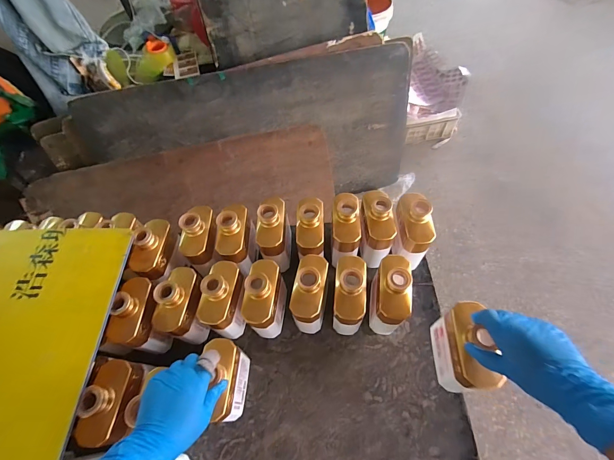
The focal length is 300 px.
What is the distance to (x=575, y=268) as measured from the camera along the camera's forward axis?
1.342 metres

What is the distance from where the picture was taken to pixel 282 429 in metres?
0.535

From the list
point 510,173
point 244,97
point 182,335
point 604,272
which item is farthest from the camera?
point 510,173

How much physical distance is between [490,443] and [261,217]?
1.164 metres

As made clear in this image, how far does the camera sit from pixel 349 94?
1190mm

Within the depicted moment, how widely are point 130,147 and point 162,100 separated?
8.59 inches

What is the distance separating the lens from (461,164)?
168.1cm

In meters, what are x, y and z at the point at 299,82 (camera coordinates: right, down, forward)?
(-0.029, -0.557, 1.131)

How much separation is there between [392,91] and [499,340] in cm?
112.1

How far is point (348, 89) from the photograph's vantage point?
3.872 feet

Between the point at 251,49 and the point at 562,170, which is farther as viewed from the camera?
the point at 562,170

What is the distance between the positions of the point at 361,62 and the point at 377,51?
0.224 ft

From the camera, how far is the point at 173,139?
3.805 feet

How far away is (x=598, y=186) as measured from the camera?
156.2 centimetres

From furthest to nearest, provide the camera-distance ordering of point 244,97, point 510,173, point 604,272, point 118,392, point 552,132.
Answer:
1. point 552,132
2. point 510,173
3. point 604,272
4. point 244,97
5. point 118,392

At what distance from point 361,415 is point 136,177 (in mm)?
1142

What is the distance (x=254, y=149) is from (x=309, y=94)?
300mm

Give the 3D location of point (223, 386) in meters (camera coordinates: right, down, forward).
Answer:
(-0.119, 0.221, 0.423)

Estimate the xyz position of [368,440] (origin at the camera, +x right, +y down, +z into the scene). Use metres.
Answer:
(0.105, 0.365, 0.518)

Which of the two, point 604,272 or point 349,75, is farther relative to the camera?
point 604,272

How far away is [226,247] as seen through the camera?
57.3 centimetres

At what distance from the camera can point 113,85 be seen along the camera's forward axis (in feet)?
3.937
